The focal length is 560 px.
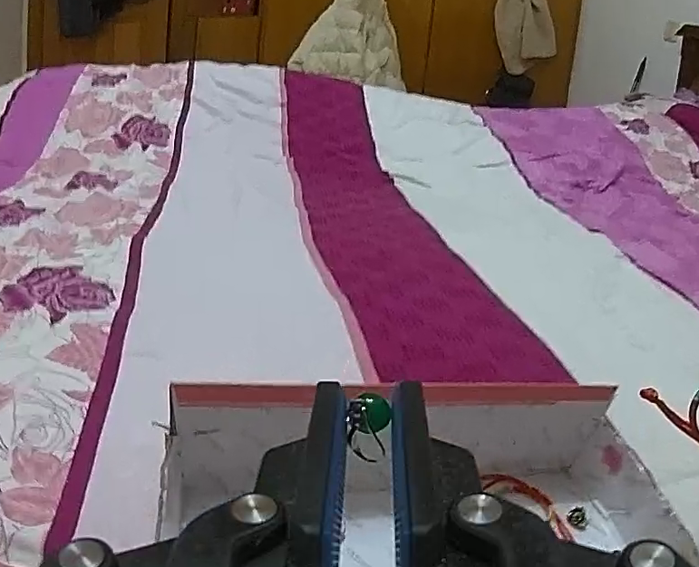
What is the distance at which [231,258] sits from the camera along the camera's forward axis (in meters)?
0.61

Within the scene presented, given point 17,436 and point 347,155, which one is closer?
point 17,436

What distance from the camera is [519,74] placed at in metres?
2.49

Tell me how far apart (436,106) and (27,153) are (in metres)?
0.87

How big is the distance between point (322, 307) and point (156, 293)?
0.532ft

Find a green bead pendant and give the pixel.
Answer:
(374, 412)

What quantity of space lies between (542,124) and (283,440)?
1177 millimetres

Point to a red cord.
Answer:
[519,488]

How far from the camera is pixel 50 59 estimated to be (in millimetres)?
2646

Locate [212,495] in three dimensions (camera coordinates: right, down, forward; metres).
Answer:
(-0.084, 0.130, 0.315)

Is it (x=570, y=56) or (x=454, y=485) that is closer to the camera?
(x=454, y=485)

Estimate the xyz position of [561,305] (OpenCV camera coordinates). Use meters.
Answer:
(0.235, 0.026, 0.587)

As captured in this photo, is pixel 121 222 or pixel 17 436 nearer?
pixel 17 436

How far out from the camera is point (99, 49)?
2654 millimetres

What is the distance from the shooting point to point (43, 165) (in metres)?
0.82

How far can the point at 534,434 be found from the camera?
0.34 m

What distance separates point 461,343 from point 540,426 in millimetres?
177

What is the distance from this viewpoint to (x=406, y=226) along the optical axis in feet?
2.51

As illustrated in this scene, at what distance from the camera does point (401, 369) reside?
0.46 m
